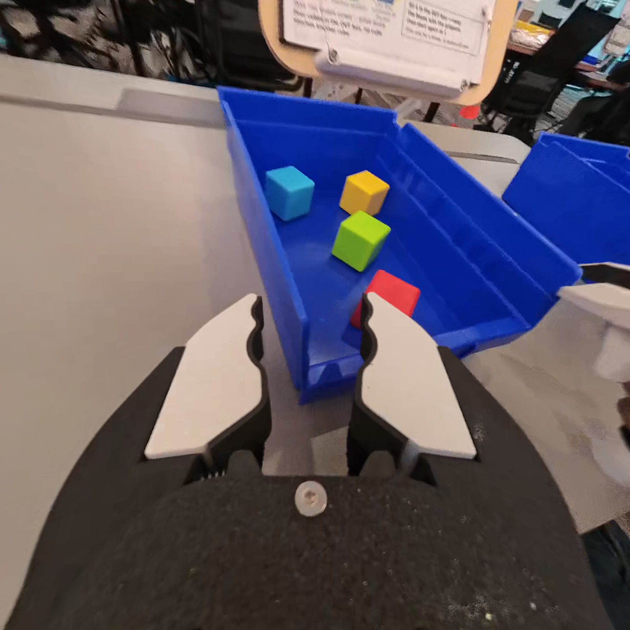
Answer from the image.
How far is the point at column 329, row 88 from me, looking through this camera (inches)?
79.2 in.
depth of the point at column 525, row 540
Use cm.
4.7 cm.
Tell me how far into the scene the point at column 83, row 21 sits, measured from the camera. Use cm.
204.1 cm.
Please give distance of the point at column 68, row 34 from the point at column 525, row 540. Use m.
3.412 m.
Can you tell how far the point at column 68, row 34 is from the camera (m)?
1.962 m.
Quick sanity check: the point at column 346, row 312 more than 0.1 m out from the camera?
Yes.
